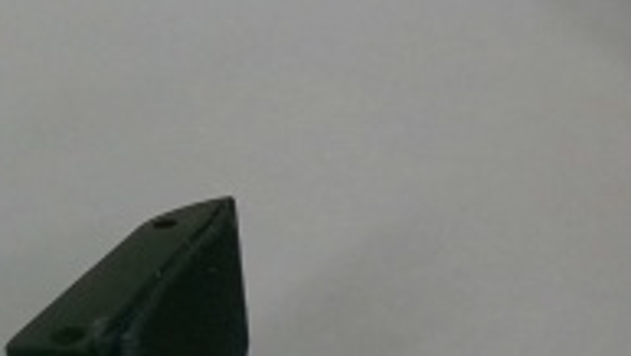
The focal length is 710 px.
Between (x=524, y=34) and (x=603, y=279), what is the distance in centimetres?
10.6

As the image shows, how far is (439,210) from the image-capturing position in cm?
20.0

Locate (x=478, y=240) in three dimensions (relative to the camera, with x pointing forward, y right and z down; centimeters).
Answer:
(19.7, 4.6, 1.8)

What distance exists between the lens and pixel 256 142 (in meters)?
0.199

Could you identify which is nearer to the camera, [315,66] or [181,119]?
[181,119]

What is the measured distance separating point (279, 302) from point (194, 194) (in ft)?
0.116

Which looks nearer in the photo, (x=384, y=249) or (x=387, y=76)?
(x=384, y=249)

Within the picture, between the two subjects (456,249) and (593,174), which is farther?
(593,174)

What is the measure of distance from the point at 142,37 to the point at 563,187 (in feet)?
0.436

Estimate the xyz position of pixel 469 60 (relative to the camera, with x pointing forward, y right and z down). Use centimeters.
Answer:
(24.5, 5.4, -4.1)

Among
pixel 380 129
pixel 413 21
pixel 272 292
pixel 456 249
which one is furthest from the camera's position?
pixel 413 21

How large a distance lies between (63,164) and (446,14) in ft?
0.468

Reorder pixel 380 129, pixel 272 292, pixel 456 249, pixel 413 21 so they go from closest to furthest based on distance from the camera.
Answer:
pixel 272 292 → pixel 456 249 → pixel 380 129 → pixel 413 21

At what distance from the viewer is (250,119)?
0.668 ft

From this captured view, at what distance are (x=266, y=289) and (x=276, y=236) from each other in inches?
0.60

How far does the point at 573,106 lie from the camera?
24.6cm

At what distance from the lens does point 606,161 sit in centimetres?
23.2

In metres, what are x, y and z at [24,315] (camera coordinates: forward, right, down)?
(0.155, -0.058, 0.028)

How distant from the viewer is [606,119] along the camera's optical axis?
24.6 cm

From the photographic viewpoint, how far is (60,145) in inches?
7.21

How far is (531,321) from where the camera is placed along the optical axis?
184 mm

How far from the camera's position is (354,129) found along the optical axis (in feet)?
0.693

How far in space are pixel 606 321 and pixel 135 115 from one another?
0.139 metres
